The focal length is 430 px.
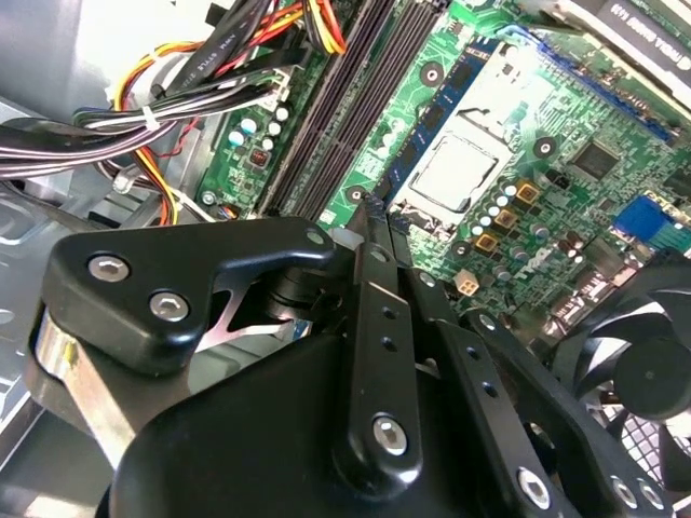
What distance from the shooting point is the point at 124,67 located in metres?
0.227

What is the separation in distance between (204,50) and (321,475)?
5.82 inches

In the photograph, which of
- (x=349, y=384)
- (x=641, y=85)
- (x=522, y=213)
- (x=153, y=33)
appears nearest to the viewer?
(x=349, y=384)

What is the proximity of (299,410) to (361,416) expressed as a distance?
0.037 ft

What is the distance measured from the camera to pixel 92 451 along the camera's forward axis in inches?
8.18

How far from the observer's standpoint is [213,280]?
0.083 meters

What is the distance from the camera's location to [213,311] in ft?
0.310

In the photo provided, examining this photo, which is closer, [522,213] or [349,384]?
[349,384]

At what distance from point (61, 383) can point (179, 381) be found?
0.026 meters

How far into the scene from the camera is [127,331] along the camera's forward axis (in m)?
0.066

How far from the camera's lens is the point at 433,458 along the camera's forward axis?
2.81 inches

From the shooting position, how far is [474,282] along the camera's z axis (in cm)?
26.7

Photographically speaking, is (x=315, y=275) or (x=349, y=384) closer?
(x=349, y=384)

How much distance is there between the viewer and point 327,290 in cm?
11.2

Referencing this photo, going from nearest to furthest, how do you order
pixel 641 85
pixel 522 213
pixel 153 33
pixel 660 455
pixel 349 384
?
pixel 349 384, pixel 641 85, pixel 660 455, pixel 153 33, pixel 522 213

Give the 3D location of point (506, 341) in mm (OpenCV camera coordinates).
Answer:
(44, 23, 114)

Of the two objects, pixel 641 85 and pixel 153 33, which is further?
pixel 153 33

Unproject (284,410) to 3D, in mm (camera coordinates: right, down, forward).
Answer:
(-9, 24, 67)

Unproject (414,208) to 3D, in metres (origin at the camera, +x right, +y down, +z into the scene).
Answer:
(0.040, -0.027, 0.246)

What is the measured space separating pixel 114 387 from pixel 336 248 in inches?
2.74

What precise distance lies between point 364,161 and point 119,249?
0.173m

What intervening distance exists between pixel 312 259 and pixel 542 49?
0.159 meters

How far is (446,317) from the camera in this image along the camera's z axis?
0.110 meters
